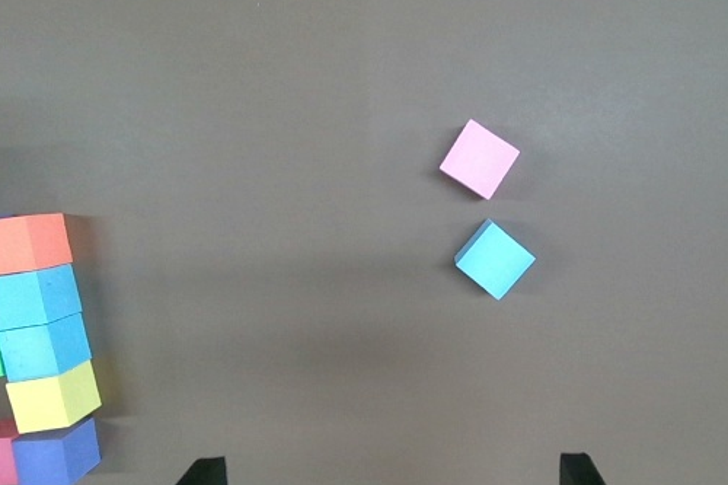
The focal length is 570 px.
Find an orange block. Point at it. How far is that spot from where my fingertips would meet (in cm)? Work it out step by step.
Where the fingertips would meet: at (394, 465), depth ~ 16.4 cm
Orange block: at (15, 243), depth ~ 60.3 cm
Ahead = object depth - fingertip depth = 60.3 - 16.4 = 43.9 cm
Right of the fingertips ~ -43.9 cm
Down from the fingertips ~ -7.7 cm
Total distance = sqrt(ahead**2 + right**2 + down**2) = sqrt(43.9**2 + (-43.9)**2 + (-7.7)**2) = 62.6 cm
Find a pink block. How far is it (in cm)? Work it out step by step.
Location: (478, 162)
Edges: (455, 144), (504, 176)
Size in the image = sqrt((504 - 455)**2 + (176 - 144)**2) = 59 px
Physical size ~ 6.0 cm
Distance from the camera = focal length * physical size / size in the image = 570 * 6.0 / 59 = 58.0 cm
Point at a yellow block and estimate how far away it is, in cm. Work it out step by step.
Location: (51, 402)
Edges: (49, 378), (63, 427)
Size in the image = sqrt((63 - 49)**2 + (427 - 378)**2) = 51 px
Physical size ~ 5.9 cm
Distance from the camera = focal length * physical size / size in the image = 570 * 5.9 / 51 = 65.9 cm
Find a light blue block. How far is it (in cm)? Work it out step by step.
Location: (51, 348)
Edges: (39, 325), (50, 376)
Size in the image = sqrt((50 - 39)**2 + (376 - 325)**2) = 52 px
Physical size ~ 5.9 cm
Distance from the camera = focal length * physical size / size in the image = 570 * 5.9 / 52 = 64.7 cm
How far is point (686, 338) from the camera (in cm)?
65.7
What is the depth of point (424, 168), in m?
0.638
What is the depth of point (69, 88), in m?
0.638
